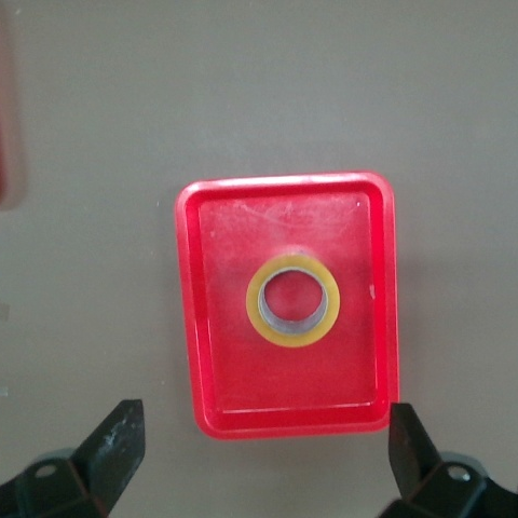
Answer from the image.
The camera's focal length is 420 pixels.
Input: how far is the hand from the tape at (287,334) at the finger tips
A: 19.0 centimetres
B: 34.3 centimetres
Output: B
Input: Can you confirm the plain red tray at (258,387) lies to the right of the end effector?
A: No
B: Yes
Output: A
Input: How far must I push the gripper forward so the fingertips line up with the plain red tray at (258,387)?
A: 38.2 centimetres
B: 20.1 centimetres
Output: A
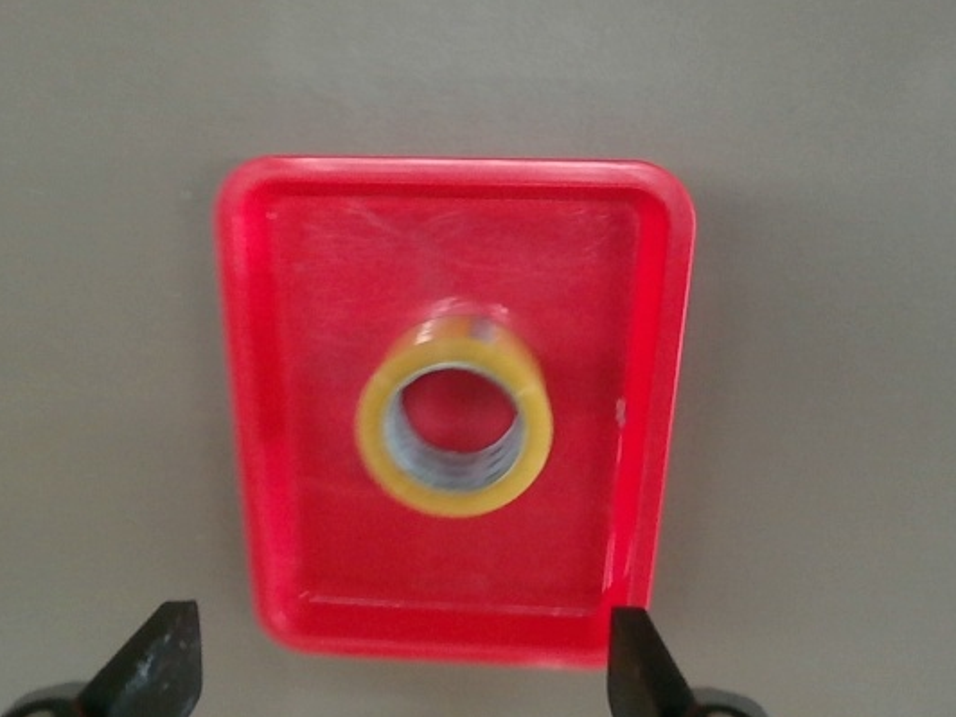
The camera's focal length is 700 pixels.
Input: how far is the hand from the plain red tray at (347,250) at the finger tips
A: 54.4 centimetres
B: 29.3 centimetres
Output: B
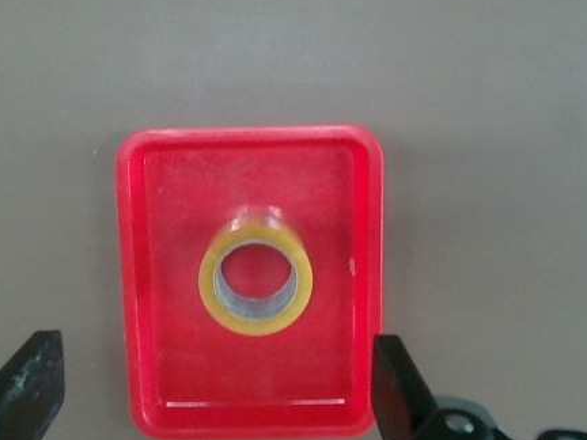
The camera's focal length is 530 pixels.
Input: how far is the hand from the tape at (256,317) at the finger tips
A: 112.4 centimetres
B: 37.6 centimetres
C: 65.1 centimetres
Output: B
